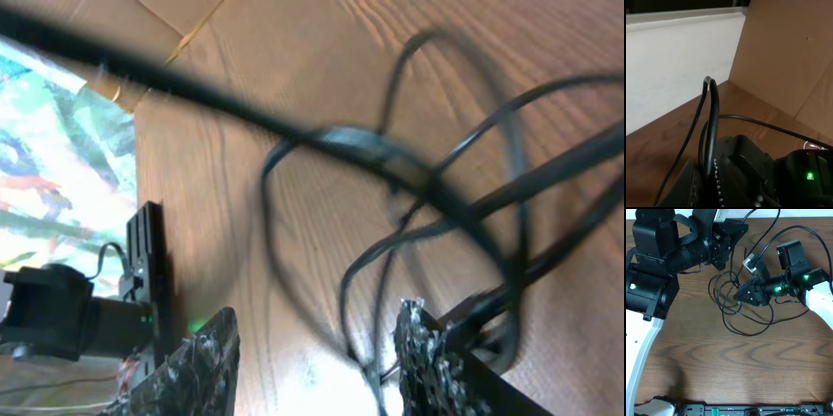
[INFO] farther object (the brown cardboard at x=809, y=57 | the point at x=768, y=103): the point at x=768, y=103
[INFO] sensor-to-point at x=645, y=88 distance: 57.3cm
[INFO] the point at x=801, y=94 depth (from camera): 90.4cm
